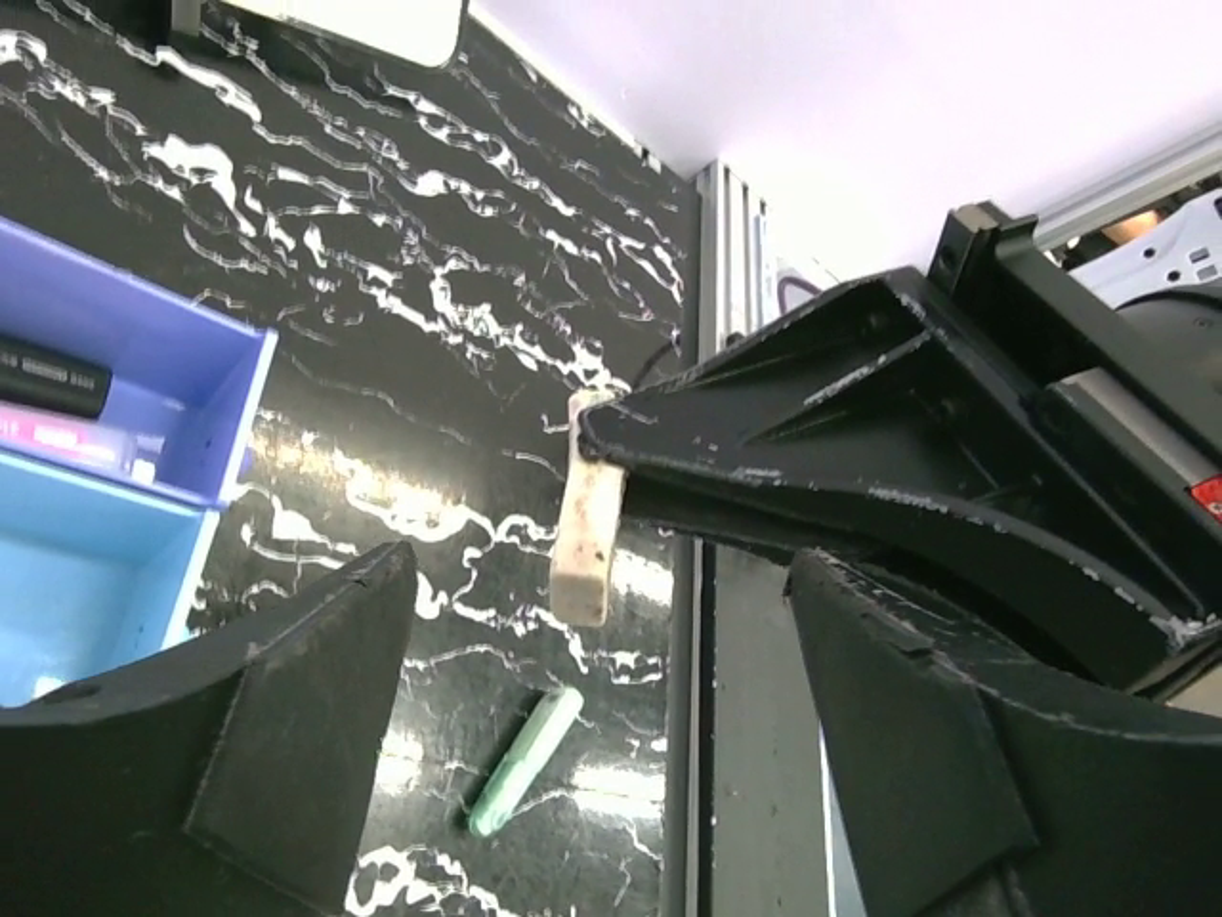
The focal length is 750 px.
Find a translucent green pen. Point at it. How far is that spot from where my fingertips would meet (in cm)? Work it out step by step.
Where the fingertips would meet: pixel (604, 562), depth ≈ 14.9 cm
Translucent green pen: pixel (554, 715), depth ≈ 38.4 cm
Ahead = object depth - fingertip depth = 38.4 - 14.9 = 23.5 cm
Right of the fingertips ≈ -2.9 cm
Down from the fingertips ≈ 11.0 cm
Straight-line distance = sqrt(ahead^2 + right^2 + down^2) = sqrt(23.5^2 + (-2.9)^2 + 11.0^2) = 26.1 cm
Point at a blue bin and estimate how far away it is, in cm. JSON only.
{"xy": [188, 367], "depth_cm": 30.2}
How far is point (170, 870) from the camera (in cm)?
6.8
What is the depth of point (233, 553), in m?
0.323
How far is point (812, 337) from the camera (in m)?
0.179
